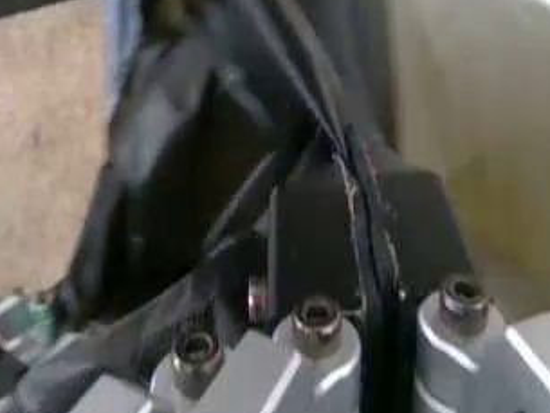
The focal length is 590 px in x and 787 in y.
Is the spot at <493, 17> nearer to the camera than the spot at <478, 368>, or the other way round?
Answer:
the spot at <478, 368>
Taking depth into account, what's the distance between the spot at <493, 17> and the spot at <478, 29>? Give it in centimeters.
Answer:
1.0 cm
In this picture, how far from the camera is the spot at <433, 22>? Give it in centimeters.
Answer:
25.5 cm
